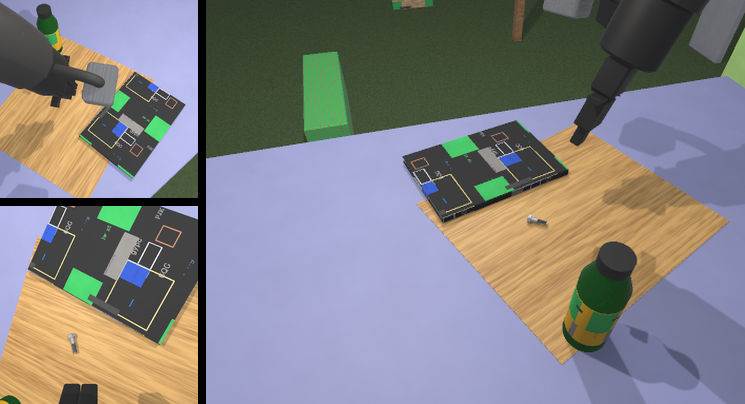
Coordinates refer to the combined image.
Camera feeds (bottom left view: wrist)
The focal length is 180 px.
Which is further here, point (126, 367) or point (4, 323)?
point (4, 323)

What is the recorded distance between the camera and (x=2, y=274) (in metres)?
0.274

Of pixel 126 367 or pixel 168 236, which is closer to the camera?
pixel 168 236

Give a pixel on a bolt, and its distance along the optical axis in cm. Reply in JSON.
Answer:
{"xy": [72, 342], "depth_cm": 22.8}

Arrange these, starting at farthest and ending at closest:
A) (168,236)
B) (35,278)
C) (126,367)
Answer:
(35,278) > (126,367) > (168,236)

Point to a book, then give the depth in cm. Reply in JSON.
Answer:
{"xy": [126, 261], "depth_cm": 20.6}

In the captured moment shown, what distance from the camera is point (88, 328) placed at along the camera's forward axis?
9.04 inches

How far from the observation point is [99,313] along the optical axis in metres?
0.226

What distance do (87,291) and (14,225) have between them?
0.163 metres

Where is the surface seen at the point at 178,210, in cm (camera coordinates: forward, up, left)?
(20.0, 10.8, -9.1)

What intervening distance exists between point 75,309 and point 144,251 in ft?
0.371

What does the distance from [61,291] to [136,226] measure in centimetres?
12.6

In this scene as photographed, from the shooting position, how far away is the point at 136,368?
8.31 inches

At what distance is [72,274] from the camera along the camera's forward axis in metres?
0.226

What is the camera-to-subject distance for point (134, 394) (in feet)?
0.693

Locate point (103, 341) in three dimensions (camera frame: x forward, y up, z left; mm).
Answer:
(224, -47, -6)

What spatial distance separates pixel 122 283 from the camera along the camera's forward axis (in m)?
0.207

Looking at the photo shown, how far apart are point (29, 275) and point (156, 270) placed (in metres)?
0.177

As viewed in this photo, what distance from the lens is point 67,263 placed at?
0.749 ft
